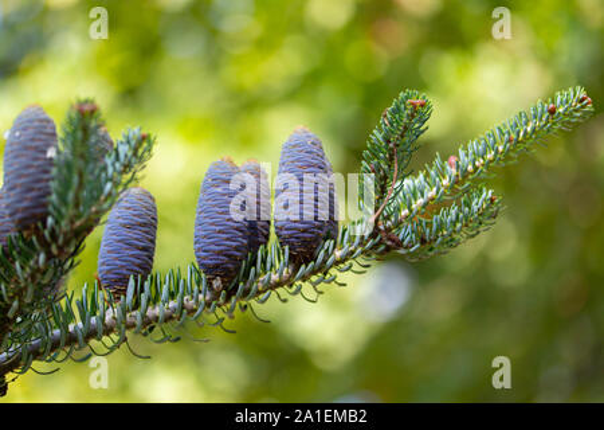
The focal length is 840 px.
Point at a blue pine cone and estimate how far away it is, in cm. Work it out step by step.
Pixel: (304, 196)
Opposite edges: (304, 128), (304, 262)
Size in the image = 262 - 128 = 134 px
True size ~ 6.2 cm
Distance = focal length * true size / size in the image = 840 * 6.2 / 134 = 38.9 cm
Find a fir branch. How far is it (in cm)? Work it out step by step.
Pixel: (489, 155)
Opposite edges: (387, 217), (585, 96)
Size in the image = sqrt((585 - 387)**2 + (217 - 96)**2) = 232 px
True size ~ 11.5 cm
Distance = focal length * true size / size in the image = 840 * 11.5 / 232 = 41.6 cm
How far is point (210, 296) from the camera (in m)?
0.39
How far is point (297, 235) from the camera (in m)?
0.38
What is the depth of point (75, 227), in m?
0.32
